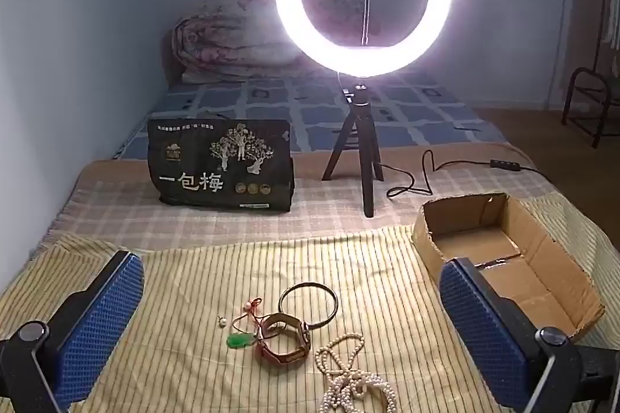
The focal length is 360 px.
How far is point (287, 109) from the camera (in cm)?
102.4
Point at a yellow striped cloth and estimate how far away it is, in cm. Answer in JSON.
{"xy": [165, 409], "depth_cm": 27.7}
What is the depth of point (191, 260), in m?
0.47
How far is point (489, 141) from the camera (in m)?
0.81
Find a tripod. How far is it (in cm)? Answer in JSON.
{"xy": [359, 133], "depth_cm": 56.1}
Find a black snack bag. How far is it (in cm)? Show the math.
Position in the image: (200, 162)
Endpoints: (220, 207), (221, 118)
Span in pixels = sqrt((221 - 220)**2 + (207 - 118)**2) = 89 px
Actual span ~ 14.3 cm
Depth = focal length * actual span / span in pixels = 360 * 14.3 / 89 = 57.8 cm
